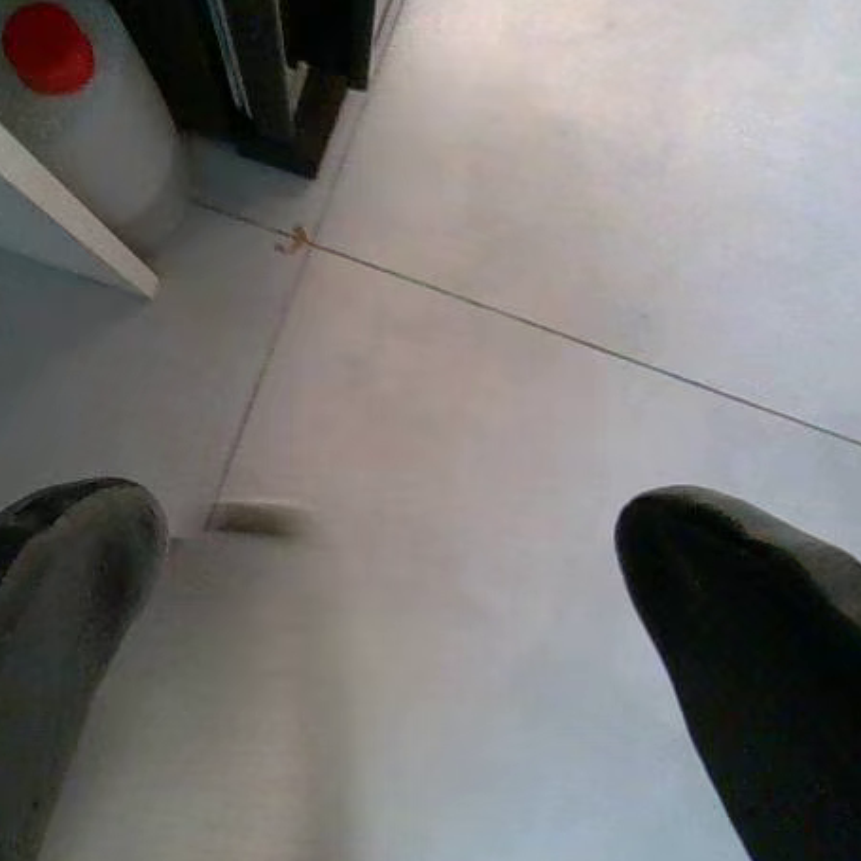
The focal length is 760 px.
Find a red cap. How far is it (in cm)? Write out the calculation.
Location: (48, 50)
Opposite edges: (15, 71), (80, 28)
Apparent size = √((80 − 15)² + (71 − 28)²) = 78 px
Physical size ≈ 3.7 cm
Distance from the camera = focal length × physical size / apparent size = 760 × 3.7 / 78 = 36.1 cm
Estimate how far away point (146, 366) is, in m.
0.619
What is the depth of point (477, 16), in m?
0.619
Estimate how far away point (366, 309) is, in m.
0.616
